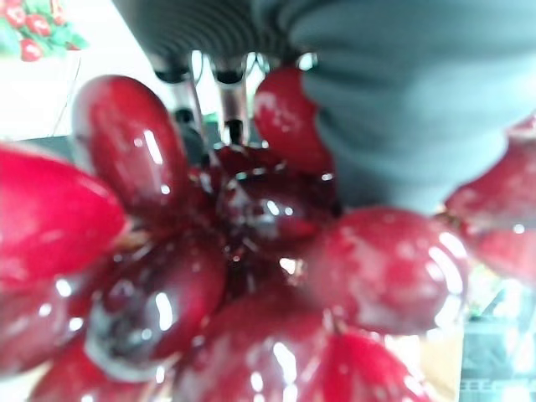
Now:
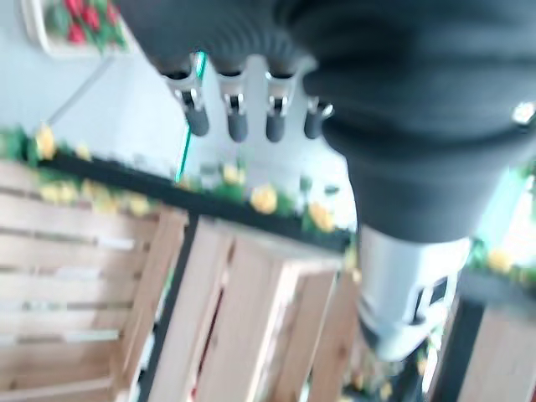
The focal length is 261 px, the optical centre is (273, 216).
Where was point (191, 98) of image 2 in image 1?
moved
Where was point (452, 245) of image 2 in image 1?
moved
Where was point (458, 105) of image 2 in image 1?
moved
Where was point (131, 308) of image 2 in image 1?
hidden
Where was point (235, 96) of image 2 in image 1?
moved
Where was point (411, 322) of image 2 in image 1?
moved
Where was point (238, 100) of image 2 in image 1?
moved
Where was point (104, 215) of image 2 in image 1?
hidden
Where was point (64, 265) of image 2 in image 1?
hidden
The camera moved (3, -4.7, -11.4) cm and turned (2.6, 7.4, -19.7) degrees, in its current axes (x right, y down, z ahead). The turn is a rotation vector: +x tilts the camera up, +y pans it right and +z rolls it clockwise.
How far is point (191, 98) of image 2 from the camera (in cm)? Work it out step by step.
Same point in image 1: it moved, so can't triangulate
Depth ≈ 14.0 cm
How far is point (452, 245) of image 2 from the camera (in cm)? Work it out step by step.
Same point in image 1: it moved, so can't triangulate
Depth ≈ 8.4 cm
